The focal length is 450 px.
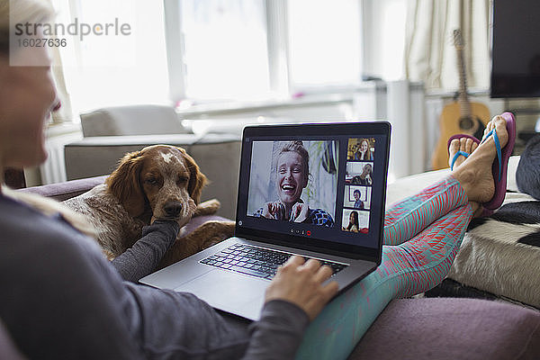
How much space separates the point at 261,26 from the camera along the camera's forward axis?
4215 millimetres

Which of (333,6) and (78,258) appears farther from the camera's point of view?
(333,6)

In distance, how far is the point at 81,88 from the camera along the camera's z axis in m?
2.92

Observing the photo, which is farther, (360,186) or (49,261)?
(360,186)

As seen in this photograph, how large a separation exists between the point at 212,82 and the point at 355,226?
3294 millimetres

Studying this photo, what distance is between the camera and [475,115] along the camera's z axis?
11.6ft

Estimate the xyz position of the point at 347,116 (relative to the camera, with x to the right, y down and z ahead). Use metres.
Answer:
(0.79, -0.64, 4.60)

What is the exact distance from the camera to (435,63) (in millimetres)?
4062

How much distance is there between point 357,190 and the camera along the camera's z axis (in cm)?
87

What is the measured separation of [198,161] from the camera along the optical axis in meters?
1.76

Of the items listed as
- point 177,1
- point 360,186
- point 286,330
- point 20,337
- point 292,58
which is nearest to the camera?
point 20,337

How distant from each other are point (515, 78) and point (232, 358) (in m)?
2.77

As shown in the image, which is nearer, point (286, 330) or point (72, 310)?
point (72, 310)

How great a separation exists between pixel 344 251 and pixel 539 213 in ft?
2.30

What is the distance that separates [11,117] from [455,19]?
406cm

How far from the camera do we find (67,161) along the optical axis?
1.85 meters

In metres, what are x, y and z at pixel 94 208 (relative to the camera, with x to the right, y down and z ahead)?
(-0.46, 0.07, 1.18)

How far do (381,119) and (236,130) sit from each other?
1.69m

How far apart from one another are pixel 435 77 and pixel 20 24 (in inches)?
159

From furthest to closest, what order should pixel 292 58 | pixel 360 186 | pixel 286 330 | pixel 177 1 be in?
1. pixel 292 58
2. pixel 177 1
3. pixel 360 186
4. pixel 286 330

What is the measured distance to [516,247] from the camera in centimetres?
110

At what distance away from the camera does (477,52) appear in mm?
3865

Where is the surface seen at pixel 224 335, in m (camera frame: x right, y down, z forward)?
(-0.07, 0.22, 0.65)
